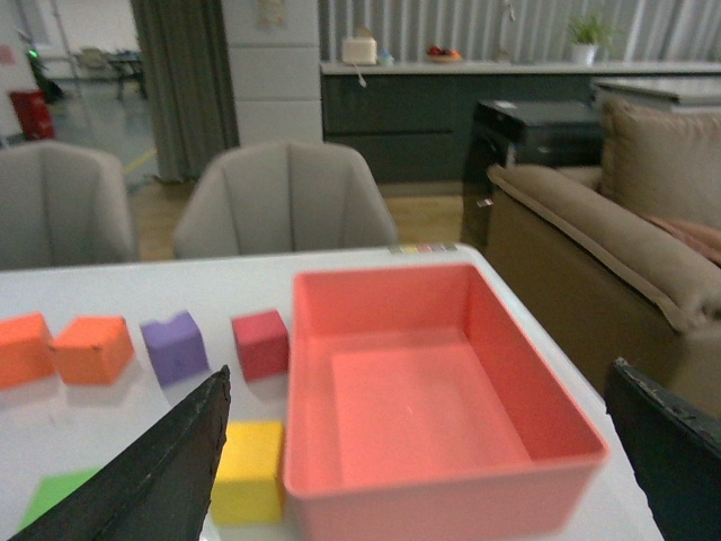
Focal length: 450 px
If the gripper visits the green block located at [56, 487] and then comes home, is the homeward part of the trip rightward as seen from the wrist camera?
Yes
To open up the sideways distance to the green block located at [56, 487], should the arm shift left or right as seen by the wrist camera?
Right
